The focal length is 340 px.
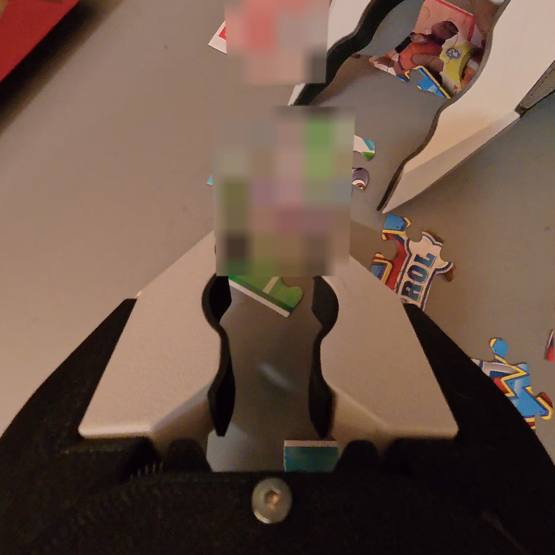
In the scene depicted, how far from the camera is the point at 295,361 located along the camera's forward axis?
6.14 inches

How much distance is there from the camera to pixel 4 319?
0.143m

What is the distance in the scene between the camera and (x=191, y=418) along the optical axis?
0.067 metres

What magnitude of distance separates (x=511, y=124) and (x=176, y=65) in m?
0.166

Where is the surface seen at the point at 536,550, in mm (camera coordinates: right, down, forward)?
(37, 39, 50)

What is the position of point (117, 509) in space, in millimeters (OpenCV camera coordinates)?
(-23, 33, 50)

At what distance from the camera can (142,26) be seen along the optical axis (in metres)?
0.187

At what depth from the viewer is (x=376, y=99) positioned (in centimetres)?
19.7

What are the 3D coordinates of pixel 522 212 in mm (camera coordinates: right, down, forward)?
(139, -37, 192)

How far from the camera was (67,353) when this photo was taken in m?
0.144

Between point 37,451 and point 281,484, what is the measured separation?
0.043m

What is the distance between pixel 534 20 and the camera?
0.377 ft

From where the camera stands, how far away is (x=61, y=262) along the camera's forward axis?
15.2 cm

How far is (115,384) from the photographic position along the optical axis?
72 millimetres
